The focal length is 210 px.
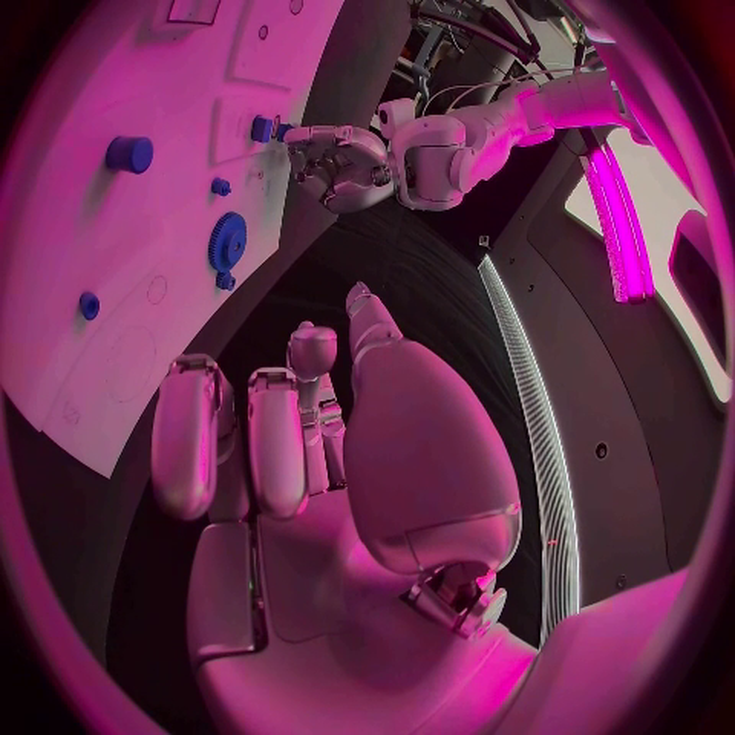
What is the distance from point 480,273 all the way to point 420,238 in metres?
1.202

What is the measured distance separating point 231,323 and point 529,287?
235.0cm

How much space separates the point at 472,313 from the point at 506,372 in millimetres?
479

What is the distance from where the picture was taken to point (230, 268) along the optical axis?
0.220 metres

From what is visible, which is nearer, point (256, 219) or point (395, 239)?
point (256, 219)

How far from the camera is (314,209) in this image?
454 millimetres

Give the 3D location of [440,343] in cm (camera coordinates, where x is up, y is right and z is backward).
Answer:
(10.4, 42.7, -107.5)

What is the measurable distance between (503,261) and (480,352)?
1633 mm

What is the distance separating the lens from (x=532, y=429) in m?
1.102

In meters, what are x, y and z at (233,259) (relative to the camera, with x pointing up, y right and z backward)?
(0.105, -0.155, -0.209)

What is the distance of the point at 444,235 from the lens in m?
2.468

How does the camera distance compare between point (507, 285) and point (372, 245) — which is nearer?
point (372, 245)

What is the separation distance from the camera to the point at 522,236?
1.894 m

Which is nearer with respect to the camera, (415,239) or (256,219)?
(256,219)

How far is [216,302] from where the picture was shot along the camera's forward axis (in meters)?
0.242

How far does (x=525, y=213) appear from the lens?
1.950 meters

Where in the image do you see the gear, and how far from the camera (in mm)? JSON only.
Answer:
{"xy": [227, 239], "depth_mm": 188}

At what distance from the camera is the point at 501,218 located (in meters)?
2.240
